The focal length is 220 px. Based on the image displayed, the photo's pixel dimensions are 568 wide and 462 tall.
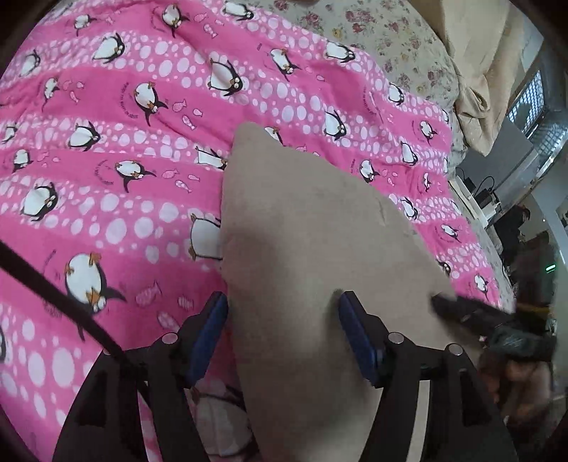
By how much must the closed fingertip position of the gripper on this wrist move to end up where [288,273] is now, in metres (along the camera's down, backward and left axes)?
(-0.015, 0.005, -0.003)

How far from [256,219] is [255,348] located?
0.280 feet

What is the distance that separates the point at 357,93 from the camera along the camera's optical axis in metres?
0.283

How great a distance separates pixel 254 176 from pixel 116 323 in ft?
0.508

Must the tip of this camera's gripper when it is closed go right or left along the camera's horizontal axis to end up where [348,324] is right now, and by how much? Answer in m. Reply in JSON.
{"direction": "right", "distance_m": 0.032}

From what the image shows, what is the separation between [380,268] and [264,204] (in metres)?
0.102

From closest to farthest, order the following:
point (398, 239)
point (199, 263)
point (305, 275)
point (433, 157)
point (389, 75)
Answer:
point (305, 275) < point (199, 263) < point (398, 239) < point (389, 75) < point (433, 157)

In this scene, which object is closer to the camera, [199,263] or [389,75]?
[199,263]

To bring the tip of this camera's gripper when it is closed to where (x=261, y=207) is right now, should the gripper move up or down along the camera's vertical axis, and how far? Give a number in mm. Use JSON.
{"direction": "up", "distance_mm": 57}

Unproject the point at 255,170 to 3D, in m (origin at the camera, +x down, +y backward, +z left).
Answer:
(-0.060, -0.187, 0.026)

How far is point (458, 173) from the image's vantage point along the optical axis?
63.8cm

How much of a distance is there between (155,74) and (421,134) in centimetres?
51.7

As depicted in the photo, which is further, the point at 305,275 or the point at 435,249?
the point at 435,249

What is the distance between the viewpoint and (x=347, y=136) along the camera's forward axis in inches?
12.87

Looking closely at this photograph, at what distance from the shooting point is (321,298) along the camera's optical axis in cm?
12.2

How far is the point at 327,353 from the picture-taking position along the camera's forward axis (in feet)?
0.334

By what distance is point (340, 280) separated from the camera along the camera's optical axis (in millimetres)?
136

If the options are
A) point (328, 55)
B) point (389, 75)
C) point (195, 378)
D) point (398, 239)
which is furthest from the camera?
point (389, 75)

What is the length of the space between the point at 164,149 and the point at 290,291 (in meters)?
0.234

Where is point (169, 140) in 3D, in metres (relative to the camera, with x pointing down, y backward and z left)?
(-0.126, -0.234, 0.149)

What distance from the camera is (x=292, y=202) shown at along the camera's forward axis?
168mm

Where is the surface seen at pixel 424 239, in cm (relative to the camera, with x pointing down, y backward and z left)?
(0.3, -35.8, -26.8)

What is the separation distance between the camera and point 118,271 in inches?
4.53

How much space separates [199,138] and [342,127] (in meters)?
0.224

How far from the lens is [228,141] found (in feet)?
0.886

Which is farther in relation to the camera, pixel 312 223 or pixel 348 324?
pixel 312 223

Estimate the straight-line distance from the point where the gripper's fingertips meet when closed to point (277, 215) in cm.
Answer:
5.6
